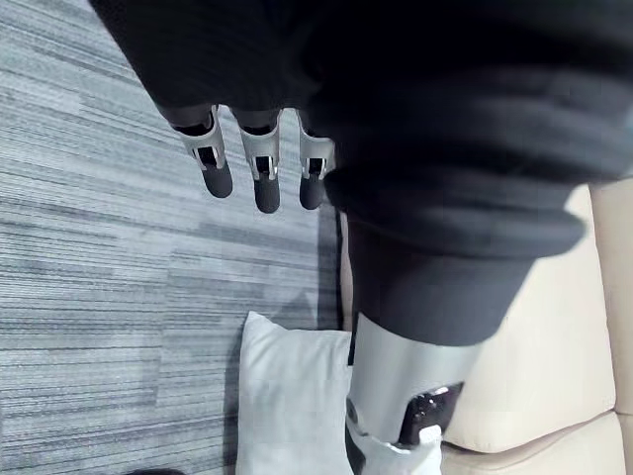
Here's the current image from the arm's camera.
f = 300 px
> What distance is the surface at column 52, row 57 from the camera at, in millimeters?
Looks like 485 mm.
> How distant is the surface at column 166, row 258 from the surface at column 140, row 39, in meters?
Just about 0.523 m.
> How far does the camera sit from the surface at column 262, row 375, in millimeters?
541 mm.
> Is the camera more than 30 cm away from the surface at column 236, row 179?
yes
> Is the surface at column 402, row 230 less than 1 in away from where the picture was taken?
no
